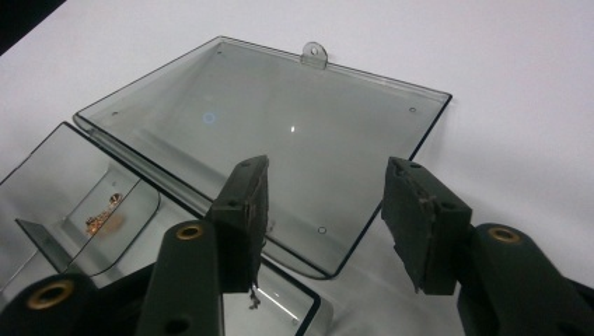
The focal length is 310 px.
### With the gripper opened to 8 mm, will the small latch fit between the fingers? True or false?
False.

